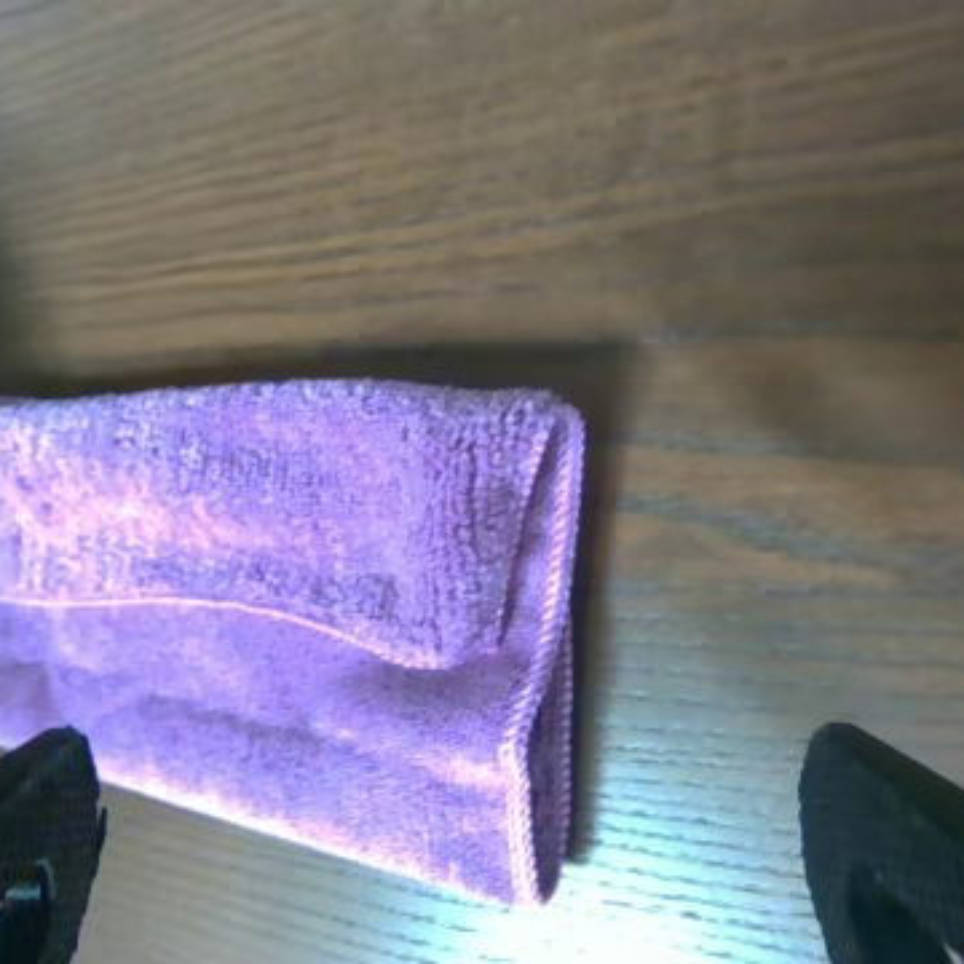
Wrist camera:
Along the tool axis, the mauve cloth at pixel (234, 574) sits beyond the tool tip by 12.3 centimeters.
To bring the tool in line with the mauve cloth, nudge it left.
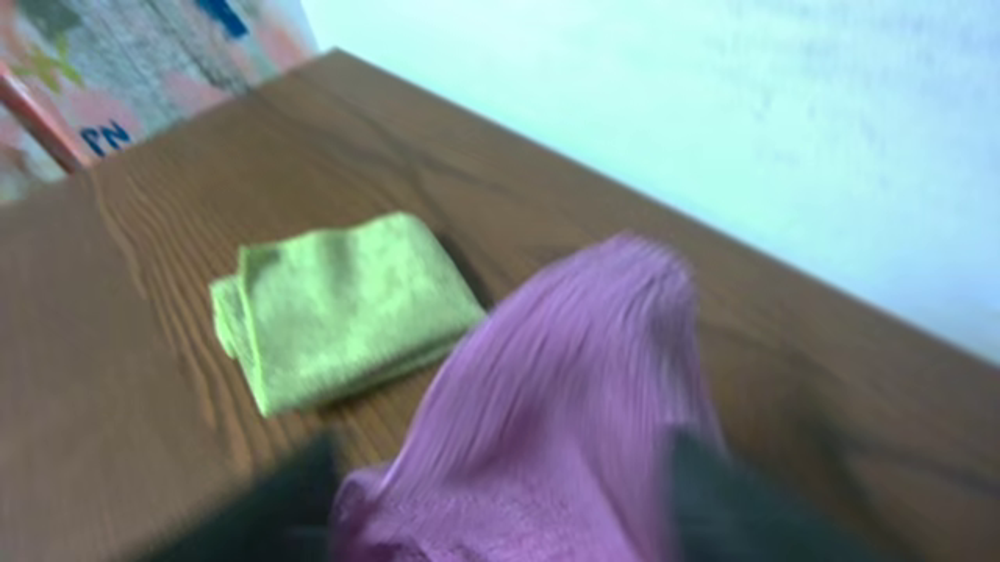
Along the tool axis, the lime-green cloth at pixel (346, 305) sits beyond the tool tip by 22.1 centimeters.
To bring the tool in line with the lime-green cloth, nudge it left.
